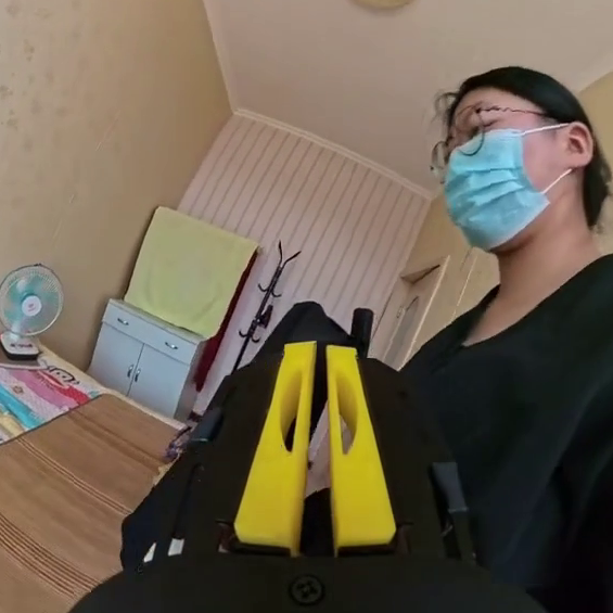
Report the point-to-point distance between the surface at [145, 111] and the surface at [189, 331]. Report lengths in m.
They're about 1.79 m apart.

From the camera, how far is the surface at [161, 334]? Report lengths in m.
Its depth is about 2.38 m.

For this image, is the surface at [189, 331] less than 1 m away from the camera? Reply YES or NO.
NO

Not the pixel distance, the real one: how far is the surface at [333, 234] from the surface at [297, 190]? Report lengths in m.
About 0.60 m apart.

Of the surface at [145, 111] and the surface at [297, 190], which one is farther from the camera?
Farther: the surface at [297, 190]

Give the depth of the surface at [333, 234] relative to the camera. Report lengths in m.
3.09 m or so.

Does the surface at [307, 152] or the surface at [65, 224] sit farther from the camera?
Farther: the surface at [307, 152]

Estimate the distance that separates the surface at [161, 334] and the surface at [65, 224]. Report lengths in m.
The distance is about 1.16 m.

